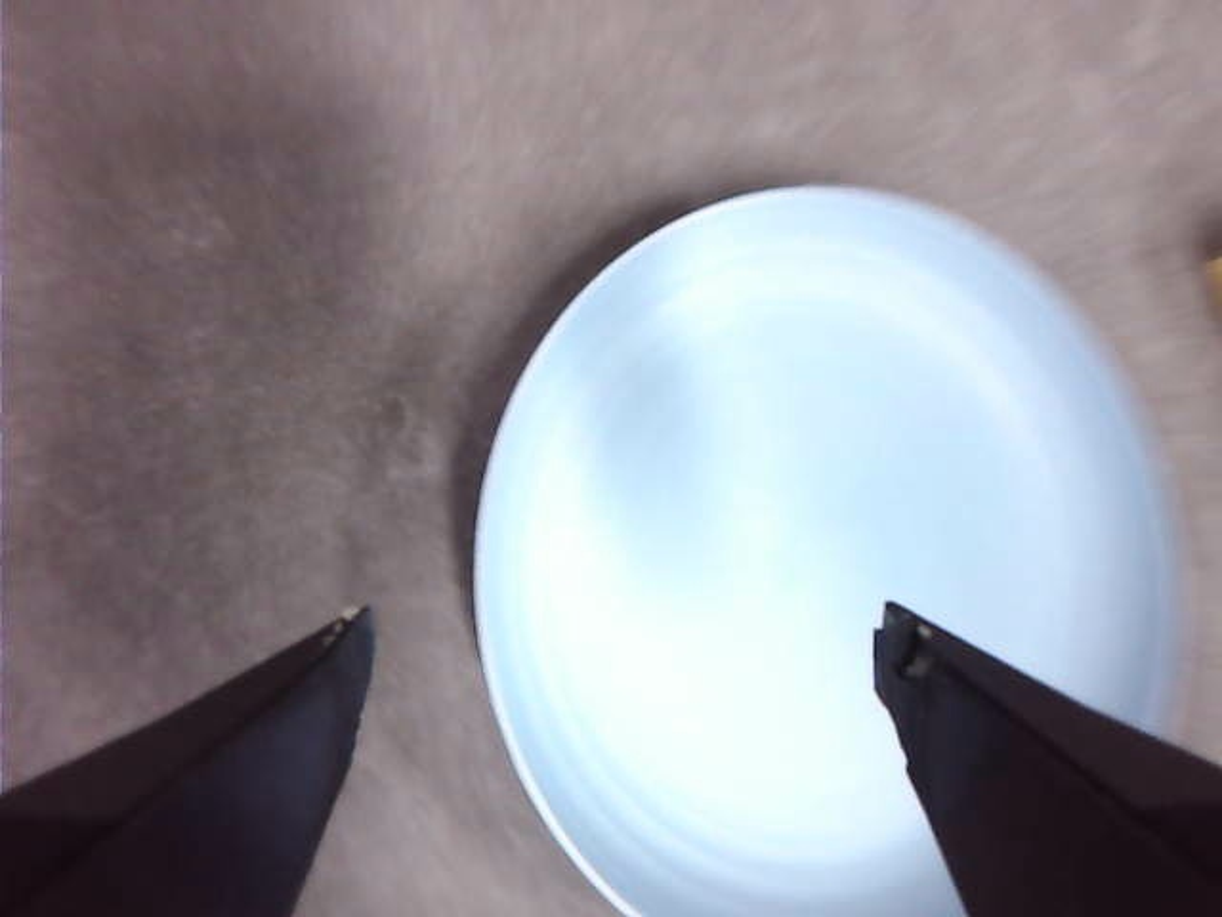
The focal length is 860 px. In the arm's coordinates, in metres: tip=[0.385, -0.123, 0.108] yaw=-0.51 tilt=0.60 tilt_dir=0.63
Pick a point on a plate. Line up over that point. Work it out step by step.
Plate: at (816, 405)
Where the gripper would land: (532, 631)
Gap right in the picture ≈ 0.082 m
Gap up in the picture ≈ 0.062 m
Picture right, in the arm's axes = (cos(yaw), sin(yaw)) = (cos(-0.51), sin(-0.51)) = (0.873, -0.488)
Picture up, in the arm's axes = (-sin(yaw), cos(yaw)) = (0.488, 0.873)
Move = gap right × picture right + gap up × picture up = 0.082 × (0.873, -0.488) + 0.062 × (0.488, 0.873) = (0.102, 0.014) m
Target = tip + move = (0.385, -0.123) + (0.102, 0.014) = (0.487, -0.109) m
Distance to move = √(0.102² + 0.014²) = 0.103 m
Already lined up (within 0.02 m)? 0.103 ≥ 0.02, so no
